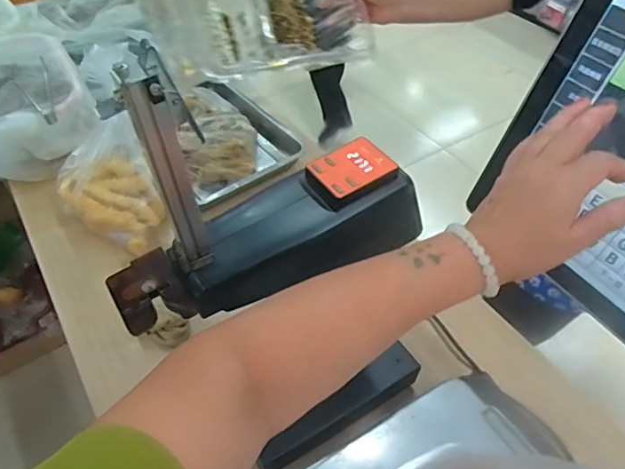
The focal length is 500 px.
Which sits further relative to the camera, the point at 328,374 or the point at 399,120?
the point at 399,120

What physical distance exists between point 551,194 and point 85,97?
0.917 meters

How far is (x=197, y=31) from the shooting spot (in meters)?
0.754

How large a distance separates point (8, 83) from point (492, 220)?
1068 millimetres

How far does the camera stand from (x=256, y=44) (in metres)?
0.821

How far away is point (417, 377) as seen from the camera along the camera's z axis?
0.729 meters

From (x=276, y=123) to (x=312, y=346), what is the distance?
2.779 ft

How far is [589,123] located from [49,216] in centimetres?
87.9

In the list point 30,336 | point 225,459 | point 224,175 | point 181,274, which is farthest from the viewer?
point 30,336

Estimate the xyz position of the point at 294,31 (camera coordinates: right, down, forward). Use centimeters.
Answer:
(-3.5, -36.6, 89.2)

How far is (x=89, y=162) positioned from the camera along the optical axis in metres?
0.849

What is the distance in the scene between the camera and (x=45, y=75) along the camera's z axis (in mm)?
999

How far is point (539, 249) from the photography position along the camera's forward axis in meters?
0.368

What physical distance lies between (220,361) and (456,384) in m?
0.407

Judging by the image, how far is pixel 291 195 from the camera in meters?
0.472

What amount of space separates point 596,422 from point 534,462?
396 millimetres

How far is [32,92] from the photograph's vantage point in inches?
38.59

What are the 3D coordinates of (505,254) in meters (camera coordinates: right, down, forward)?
(0.136, 0.014, 0.366)

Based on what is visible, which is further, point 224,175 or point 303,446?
point 224,175

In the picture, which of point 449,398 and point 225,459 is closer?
point 225,459

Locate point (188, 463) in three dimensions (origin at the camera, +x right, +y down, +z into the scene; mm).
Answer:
(-73, 134, 286)

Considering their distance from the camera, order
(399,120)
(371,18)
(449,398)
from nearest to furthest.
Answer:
(449,398), (371,18), (399,120)

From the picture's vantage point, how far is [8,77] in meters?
1.039
